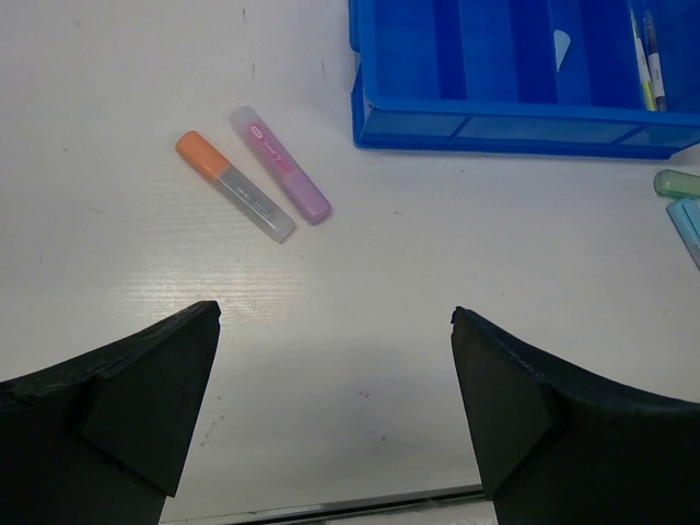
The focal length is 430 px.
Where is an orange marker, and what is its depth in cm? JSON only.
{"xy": [193, 148], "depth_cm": 34.9}
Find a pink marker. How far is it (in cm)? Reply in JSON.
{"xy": [310, 201], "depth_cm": 36.0}
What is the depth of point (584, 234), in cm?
41.5
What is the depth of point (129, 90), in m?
0.36
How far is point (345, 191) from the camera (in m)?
0.38
